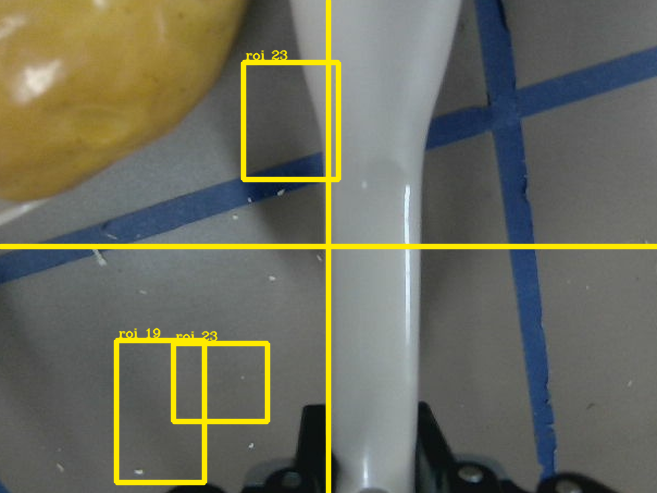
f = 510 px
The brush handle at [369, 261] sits 12.0 cm from the camera.
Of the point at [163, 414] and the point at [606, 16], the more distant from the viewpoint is the point at [163, 414].
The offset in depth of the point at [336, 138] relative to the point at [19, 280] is -5.8 cm.
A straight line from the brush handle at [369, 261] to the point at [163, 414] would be 13.3 cm long.
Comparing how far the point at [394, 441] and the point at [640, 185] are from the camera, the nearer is the point at [394, 441].
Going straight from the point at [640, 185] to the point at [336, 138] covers 13.2 cm.
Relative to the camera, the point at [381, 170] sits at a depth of 11.8 cm.
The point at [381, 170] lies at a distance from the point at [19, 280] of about 13.8 cm.
